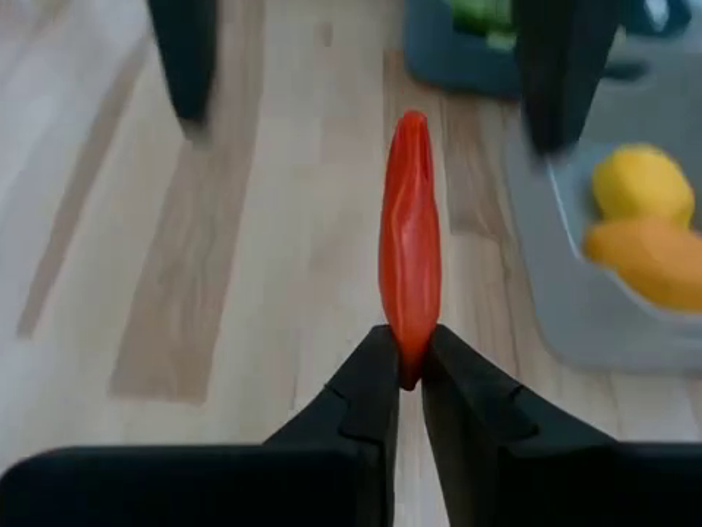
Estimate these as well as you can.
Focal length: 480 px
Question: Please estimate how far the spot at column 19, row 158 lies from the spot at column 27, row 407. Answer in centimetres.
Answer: 15.9cm

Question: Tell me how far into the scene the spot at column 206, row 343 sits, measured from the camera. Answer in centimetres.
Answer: 24.7cm

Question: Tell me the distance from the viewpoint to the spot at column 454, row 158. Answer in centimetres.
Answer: 33.8cm

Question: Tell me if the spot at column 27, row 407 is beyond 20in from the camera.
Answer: no

